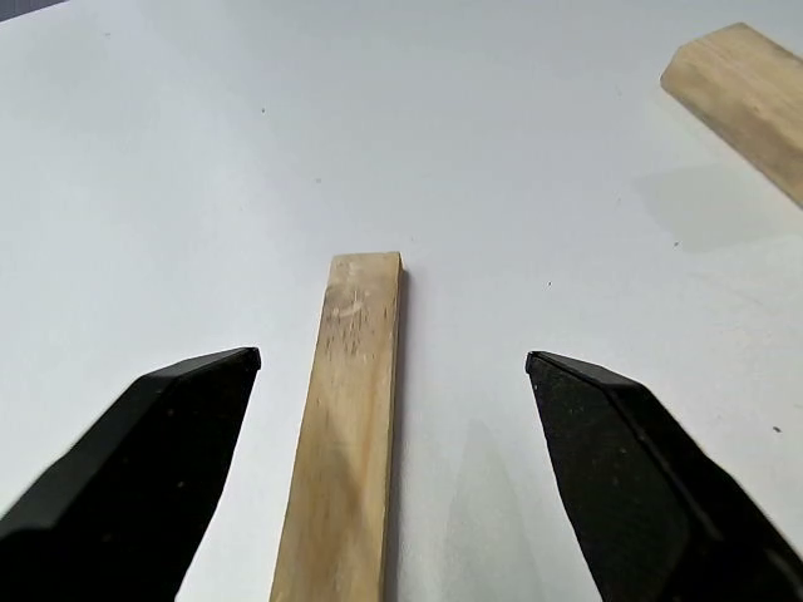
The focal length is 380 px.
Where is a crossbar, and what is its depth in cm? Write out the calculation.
Location: (350, 414)
Opposite edges: (301, 425), (391, 430)
Apparent size = √((391 - 301)² + (430 - 425)²) = 90 px
Physical size ≈ 2.7 cm
Distance = focal length · physical size / apparent size = 380 · 2.7 / 90 = 11.4 cm
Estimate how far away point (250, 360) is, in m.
0.09
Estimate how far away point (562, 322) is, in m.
0.14
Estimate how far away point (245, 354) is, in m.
0.09
